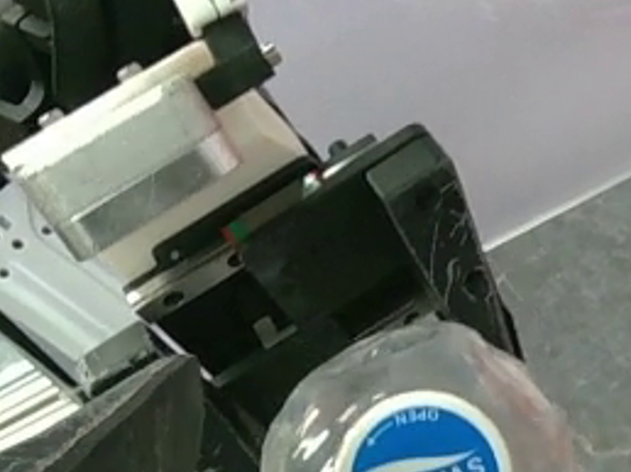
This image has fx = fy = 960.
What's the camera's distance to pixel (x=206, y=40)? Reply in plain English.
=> About 22.5cm from the camera.
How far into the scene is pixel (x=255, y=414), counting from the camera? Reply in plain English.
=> Approximately 30.5cm.
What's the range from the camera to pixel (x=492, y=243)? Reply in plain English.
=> It's about 85.3cm away.
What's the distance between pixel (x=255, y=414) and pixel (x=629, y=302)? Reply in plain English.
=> It comes to 45.5cm.
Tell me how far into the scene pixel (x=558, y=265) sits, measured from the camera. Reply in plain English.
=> Pixel (x=558, y=265) sits about 75.8cm away.
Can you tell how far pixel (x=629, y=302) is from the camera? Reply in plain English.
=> Depth: 68.5cm.
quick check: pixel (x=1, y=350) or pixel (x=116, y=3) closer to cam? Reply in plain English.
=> Pixel (x=116, y=3) is closer to the camera.
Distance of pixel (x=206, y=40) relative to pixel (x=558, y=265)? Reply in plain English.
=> Best guess: 58.1cm.
